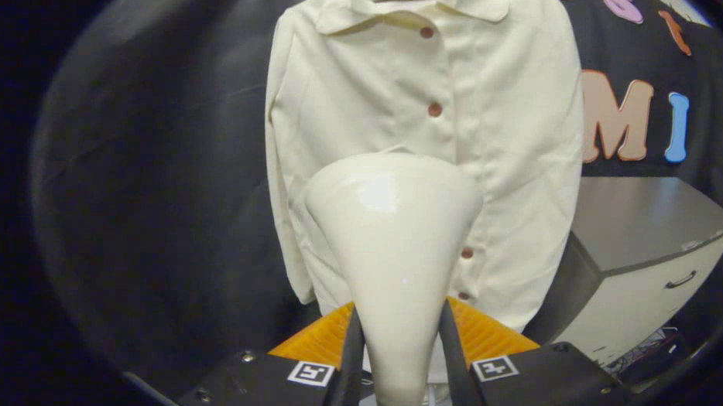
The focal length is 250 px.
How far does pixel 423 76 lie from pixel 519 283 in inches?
12.03

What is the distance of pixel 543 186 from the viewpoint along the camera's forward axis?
0.215 metres

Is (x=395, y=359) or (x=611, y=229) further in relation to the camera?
(x=611, y=229)

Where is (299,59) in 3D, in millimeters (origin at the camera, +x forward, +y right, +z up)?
(234, -79, 183)

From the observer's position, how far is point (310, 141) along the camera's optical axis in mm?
266

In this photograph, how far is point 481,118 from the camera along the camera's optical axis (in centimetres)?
20.9

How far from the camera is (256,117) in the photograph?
0.448m

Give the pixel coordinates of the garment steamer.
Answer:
(394, 246)

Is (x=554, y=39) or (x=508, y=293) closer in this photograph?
(x=554, y=39)

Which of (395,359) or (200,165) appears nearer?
(395,359)

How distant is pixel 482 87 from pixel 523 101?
4.6cm

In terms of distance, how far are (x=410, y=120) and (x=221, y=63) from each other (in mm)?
442

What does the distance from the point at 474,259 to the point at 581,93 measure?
0.260 m

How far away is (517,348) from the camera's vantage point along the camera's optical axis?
6.8 cm

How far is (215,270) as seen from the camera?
422 millimetres

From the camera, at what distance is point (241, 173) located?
44.9 centimetres

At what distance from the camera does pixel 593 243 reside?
0.826 feet

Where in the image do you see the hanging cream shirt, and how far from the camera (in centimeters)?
(508,138), 20.8 centimeters

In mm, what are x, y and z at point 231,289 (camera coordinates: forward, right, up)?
(437, -281, -205)
